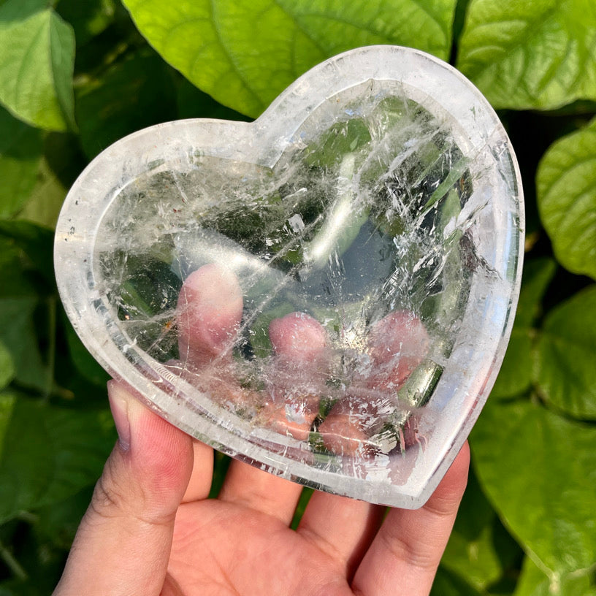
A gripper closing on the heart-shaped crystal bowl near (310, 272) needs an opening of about 0.118 meters.
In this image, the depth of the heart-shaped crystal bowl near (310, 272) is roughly 0.216 meters.
